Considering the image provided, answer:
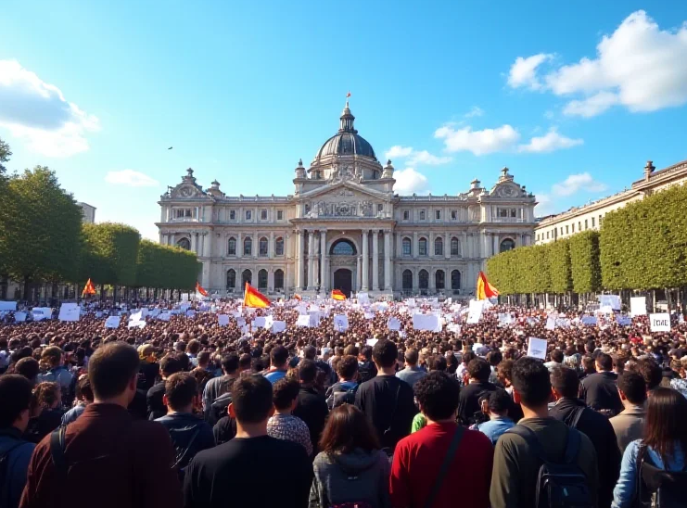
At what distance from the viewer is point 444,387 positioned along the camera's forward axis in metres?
4.04

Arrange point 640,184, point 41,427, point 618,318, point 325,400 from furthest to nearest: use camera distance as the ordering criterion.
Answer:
point 640,184
point 618,318
point 325,400
point 41,427

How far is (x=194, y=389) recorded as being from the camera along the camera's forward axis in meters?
4.82

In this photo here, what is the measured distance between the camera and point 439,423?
399 centimetres

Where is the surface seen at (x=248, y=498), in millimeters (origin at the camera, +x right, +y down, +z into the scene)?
(-614, 1573, 3337)

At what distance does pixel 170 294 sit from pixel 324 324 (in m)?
60.4

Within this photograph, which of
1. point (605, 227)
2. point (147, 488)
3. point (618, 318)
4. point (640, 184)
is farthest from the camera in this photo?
point (640, 184)

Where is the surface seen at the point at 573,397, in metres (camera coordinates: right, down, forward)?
(2.23, 1.39, 5.01)

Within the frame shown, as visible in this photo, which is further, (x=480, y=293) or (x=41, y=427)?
(x=480, y=293)

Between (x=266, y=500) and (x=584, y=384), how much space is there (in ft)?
18.4

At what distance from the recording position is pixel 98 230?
191 feet

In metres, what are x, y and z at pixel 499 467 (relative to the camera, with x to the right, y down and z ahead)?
(1.11, 1.52, 3.67)

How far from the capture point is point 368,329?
21304 millimetres

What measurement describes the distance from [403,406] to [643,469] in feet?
7.96

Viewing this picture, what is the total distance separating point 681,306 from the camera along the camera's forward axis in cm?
3788

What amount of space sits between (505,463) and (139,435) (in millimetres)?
2466

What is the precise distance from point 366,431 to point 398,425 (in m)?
2.11

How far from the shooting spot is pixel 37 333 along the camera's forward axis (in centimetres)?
1627

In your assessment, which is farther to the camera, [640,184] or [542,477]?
[640,184]

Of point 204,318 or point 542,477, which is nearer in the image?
point 542,477

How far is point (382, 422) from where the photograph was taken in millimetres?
5698

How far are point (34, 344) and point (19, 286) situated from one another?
62.8 meters

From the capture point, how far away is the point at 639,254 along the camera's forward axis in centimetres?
3870
